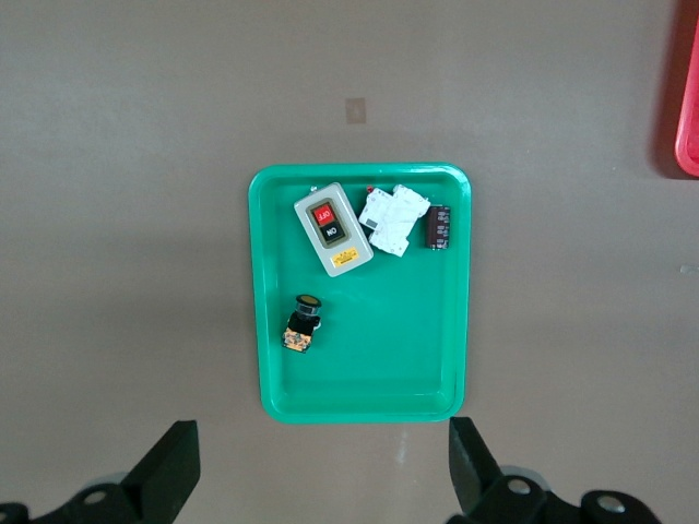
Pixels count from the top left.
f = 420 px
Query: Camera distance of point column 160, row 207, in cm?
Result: 52.9 centimetres
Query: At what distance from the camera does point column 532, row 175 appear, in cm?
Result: 52.0 centimetres
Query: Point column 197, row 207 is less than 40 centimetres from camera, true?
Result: nope
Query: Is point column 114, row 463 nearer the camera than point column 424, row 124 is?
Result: nope
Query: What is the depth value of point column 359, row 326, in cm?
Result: 55.8 centimetres
